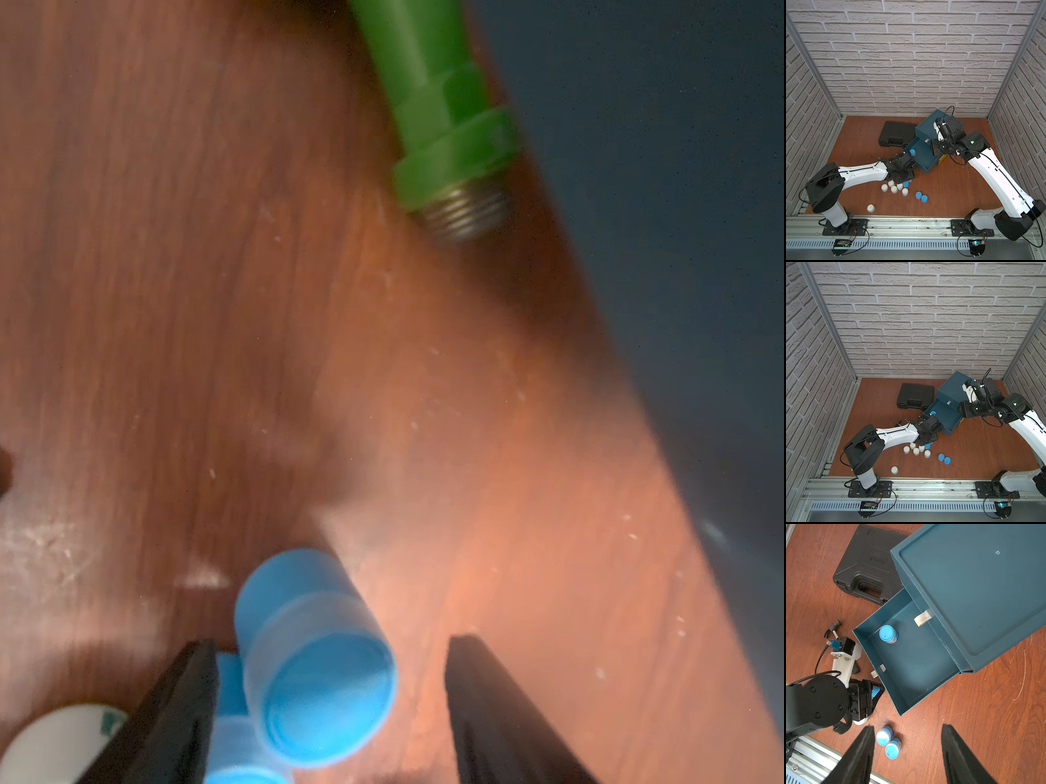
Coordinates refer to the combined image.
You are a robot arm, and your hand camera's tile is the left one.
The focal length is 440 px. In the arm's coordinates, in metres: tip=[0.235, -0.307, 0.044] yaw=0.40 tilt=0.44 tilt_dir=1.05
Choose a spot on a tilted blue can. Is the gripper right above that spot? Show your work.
Tilted blue can: pixel (314, 671)
Spot straight below the gripper: (336, 653)
Offset right in the image ≈ -0.005 m
Offset up in the image ≈ -0.002 m
Image right, in the arm's axes = (cos(yaw), sin(yaw)) = (cos(0.40), sin(0.40)) = (0.921, 0.389)
Image up, in the arm's axes = (-sin(yaw), cos(yaw)) = (-0.389, 0.921)
Move = offset right × image right + offset up × image up = -0.005 × (0.921, 0.389) + (-0.002) × (-0.389, 0.921) = (-0.004, -0.004) m
New position = tip + move = (0.235, -0.307) + (-0.004, -0.004) = (0.231, -0.311) m
Length of the move = √((-0.004)² + (-0.004)²) = 0.006 m
Lined up (within 0.02 m)? 0.006 < 0.02, so yes
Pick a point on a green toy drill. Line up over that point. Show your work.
Green toy drill: pixel (443, 123)
Spot straight below the gripper: (336, 653)
Offset right in the image ≈ 0.026 m
Offset up in the image ≈ 0.102 m
Image right, in the arm's axes = (cos(yaw), sin(yaw)) = (cos(0.40), sin(0.40)) = (0.921, 0.389)
Image up, in the arm's axes = (-sin(yaw), cos(yaw)) = (-0.389, 0.921)
Move = offset right × image right + offset up × image up = 0.026 × (0.921, 0.389) + 0.102 × (-0.389, 0.921) = (-0.016, 0.104) m
New position = tip + move = (0.235, -0.307) + (-0.016, 0.104) = (0.219, -0.203) m
Length of the move = √((-0.016)² + 0.104²) = 0.105 m
Lined up before the move (within 0.02 m)? 0.105 ≥ 0.02, so no
